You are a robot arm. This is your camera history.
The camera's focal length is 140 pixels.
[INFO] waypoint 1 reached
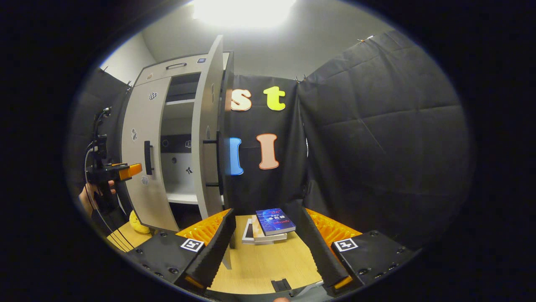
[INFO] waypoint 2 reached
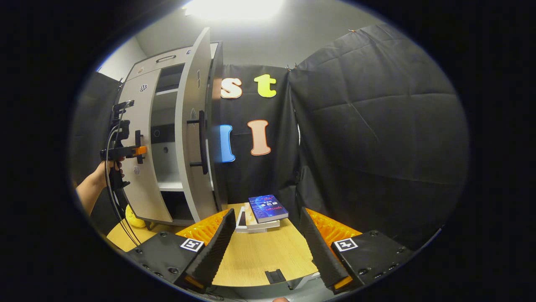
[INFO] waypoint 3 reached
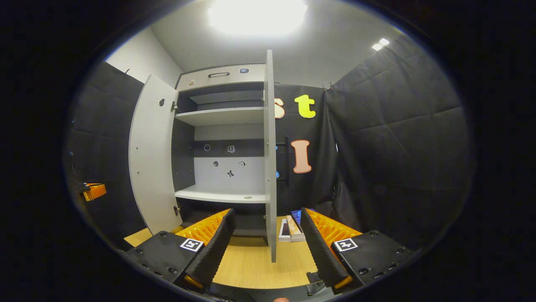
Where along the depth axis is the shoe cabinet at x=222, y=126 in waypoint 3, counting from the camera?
Approximately 35.5 cm.
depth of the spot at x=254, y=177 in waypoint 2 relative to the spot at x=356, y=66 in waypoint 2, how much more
Approximately 28.6 cm.
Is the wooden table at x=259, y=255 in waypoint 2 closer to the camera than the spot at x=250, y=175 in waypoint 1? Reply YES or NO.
YES.
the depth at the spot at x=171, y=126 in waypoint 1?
Approximately 28.1 cm.
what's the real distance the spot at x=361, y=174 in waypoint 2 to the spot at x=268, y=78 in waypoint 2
Approximately 48.7 cm.
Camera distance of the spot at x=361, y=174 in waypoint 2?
Approximately 25.3 cm.
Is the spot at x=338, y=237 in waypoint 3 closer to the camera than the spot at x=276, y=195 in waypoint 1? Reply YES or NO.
YES.
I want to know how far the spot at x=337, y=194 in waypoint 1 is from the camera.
Approximately 34.4 cm.
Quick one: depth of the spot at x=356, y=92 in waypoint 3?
Approximately 30.8 cm.
